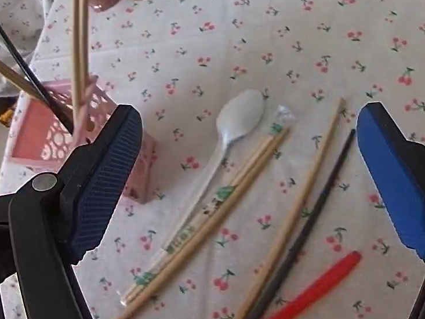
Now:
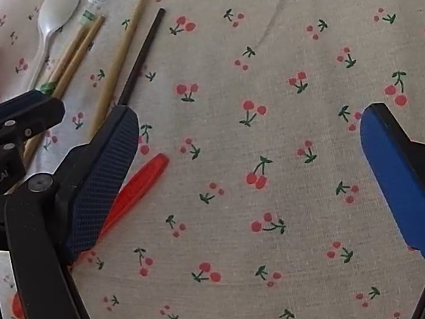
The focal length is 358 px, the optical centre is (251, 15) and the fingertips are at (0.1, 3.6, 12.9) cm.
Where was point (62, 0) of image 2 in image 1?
[245, 110]
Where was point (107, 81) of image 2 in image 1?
[302, 190]
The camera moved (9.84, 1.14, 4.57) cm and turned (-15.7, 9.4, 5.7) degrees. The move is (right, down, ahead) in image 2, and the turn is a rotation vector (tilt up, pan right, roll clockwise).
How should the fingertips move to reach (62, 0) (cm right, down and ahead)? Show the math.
Same point in image 1: (245, 110)
Lens distortion: too large to triangulate
Estimated depth ~ 25.5 cm
Right of the camera ~ -14.9 cm
Down from the camera ~ -1.2 cm
Offset = (right, down, depth) - fingertips = (-14.9, -1.2, 25.5) - (0.1, 3.6, 12.9) = (-15.0, -4.8, 12.6) cm
Between the fingers? no
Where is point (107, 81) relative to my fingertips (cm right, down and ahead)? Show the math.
Same point in image 1: (302, 190)
Lens distortion: too large to triangulate
Estimated depth ~ 21.8 cm
Right of the camera ~ -9.4 cm
Down from the camera ~ 4.3 cm
Offset = (right, down, depth) - fingertips = (-9.4, 4.3, 21.8) - (0.1, 3.6, 12.9) = (-9.5, 0.7, 8.9) cm
Between the fingers? no
